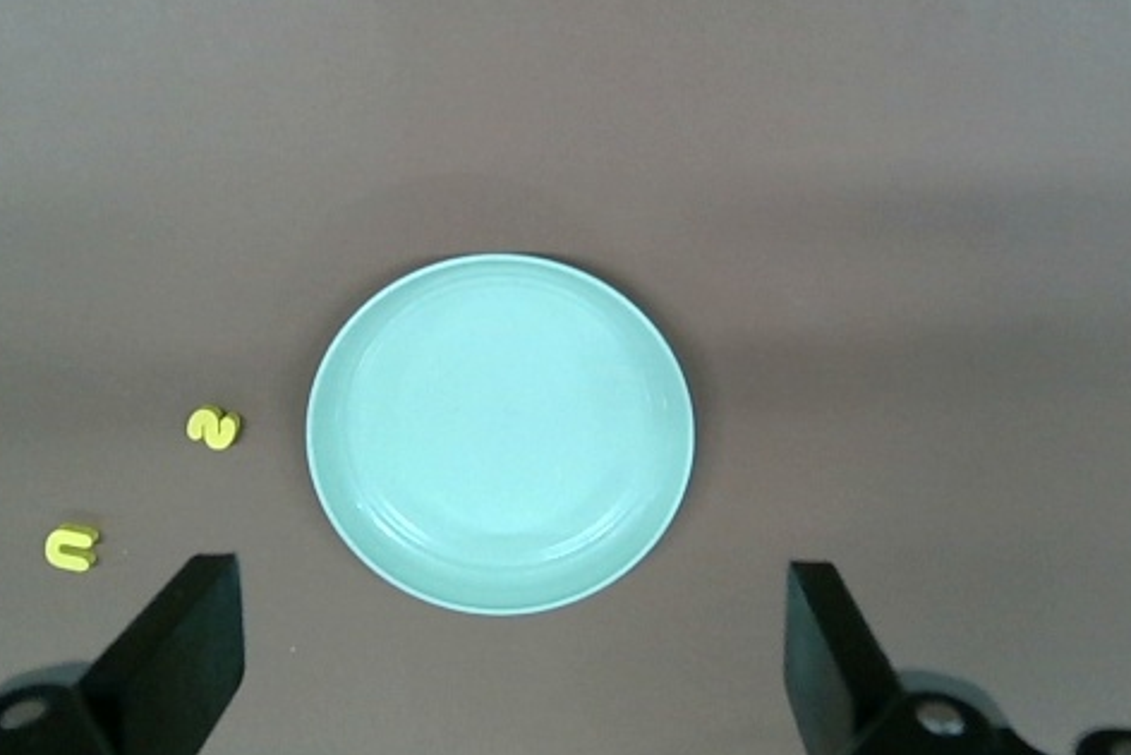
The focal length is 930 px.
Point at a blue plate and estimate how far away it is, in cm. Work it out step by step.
Pixel: (499, 420)
Opposite edges: (307, 433), (691, 433)
Size in pixels = 691 - 307 = 384 px
True size ~ 19.7 cm
Distance from the camera = focal length * true size / size in pixels = 930 * 19.7 / 384 = 47.7 cm
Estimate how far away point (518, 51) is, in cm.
46.1
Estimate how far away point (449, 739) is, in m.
0.541
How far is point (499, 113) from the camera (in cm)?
46.7
